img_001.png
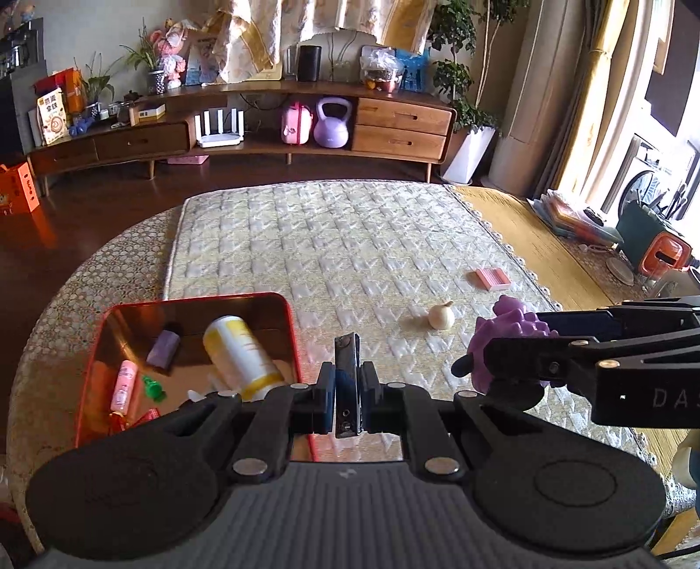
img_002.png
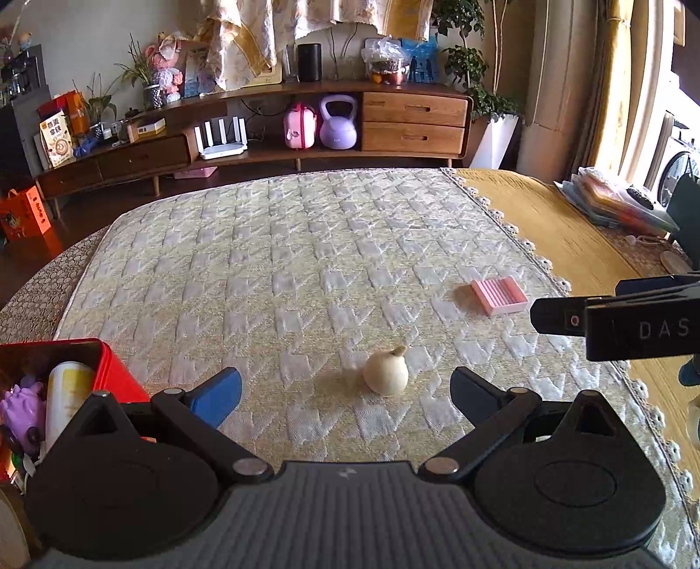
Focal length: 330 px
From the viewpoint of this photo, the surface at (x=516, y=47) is one hundred seventeen centimetres away.
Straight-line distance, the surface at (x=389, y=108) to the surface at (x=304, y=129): forty centimetres.
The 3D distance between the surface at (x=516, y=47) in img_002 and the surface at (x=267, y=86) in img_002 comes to one hundred thirty-one centimetres.
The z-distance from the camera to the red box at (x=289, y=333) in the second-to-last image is twenty-eight centimetres.
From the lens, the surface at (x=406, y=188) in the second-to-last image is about sixty-one centimetres away.
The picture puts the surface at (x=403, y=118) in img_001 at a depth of one hundred forty-six centimetres.
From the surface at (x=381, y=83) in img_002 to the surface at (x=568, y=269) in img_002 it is one hundred forty-two centimetres.
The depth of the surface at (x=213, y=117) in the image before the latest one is one hundred forty-six centimetres.
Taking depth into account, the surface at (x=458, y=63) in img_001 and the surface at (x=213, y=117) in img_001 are one hundred thirty-seven centimetres apart.
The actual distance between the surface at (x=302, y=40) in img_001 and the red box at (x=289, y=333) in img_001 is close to one hundred sixty-two centimetres.
